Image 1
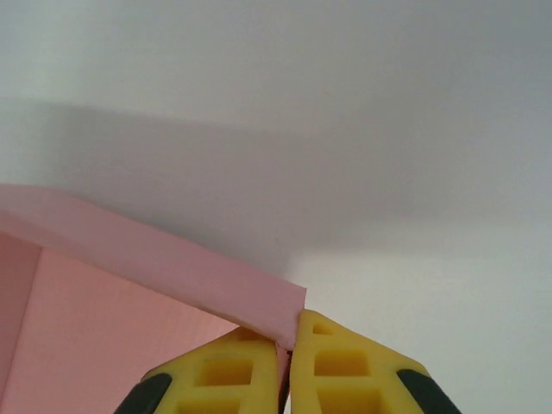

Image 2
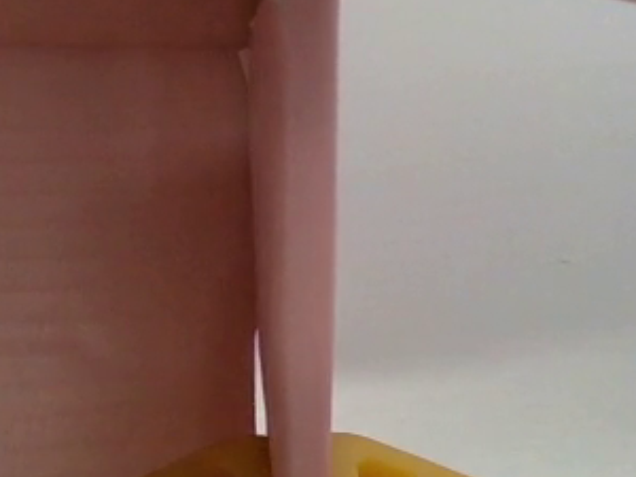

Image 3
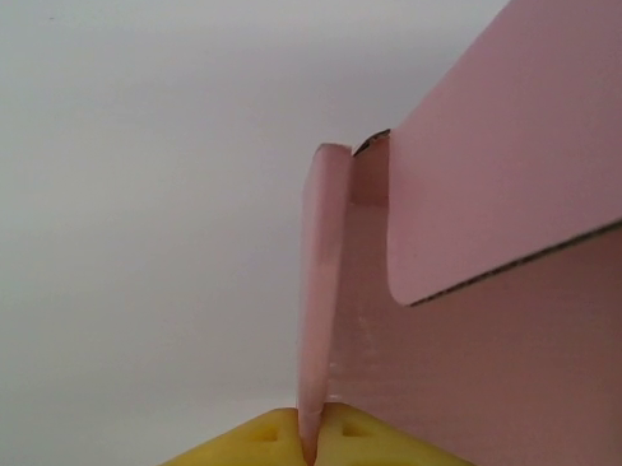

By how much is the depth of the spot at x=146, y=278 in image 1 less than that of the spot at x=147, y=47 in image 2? 5.8 centimetres.
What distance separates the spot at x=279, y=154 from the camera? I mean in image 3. Approximately 32.1 centimetres.
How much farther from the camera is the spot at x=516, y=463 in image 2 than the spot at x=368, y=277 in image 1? 6.4 centimetres.
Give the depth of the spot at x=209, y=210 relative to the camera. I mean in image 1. Approximately 12.2 centimetres.
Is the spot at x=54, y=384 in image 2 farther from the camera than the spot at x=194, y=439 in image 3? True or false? False.
